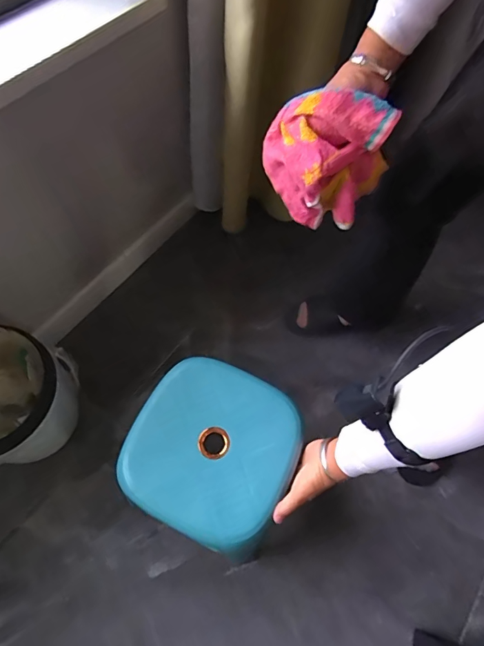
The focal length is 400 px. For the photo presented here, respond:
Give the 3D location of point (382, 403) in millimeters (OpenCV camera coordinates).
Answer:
(145, 83, 414)

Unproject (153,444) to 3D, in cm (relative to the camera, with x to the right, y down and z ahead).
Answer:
(-13.6, 18.6, 61.6)

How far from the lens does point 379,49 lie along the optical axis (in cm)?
46.9

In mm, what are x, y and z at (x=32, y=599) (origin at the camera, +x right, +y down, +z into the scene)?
(-393, 517, 752)

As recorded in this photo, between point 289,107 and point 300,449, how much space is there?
0.49 meters

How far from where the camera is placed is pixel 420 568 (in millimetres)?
818

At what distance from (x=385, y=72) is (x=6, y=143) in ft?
1.73

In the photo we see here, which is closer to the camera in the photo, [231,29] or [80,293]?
[231,29]

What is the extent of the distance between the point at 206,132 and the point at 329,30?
0.32m

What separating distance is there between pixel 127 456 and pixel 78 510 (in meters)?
0.34

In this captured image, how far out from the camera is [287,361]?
98.8 cm

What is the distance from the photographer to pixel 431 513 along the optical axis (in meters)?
0.89

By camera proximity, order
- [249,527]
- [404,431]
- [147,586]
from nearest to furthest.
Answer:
[404,431], [249,527], [147,586]

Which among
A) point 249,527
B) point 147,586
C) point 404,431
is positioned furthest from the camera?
point 147,586

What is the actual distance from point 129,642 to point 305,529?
382 millimetres

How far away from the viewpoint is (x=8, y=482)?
0.84 metres

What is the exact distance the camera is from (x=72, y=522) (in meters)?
0.82

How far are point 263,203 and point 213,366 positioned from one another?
677mm

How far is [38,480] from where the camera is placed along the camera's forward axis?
0.83m

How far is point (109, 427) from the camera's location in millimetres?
923

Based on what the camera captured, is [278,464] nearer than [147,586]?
Yes

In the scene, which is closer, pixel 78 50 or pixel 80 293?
pixel 78 50

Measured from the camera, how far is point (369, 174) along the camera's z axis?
0.55 meters
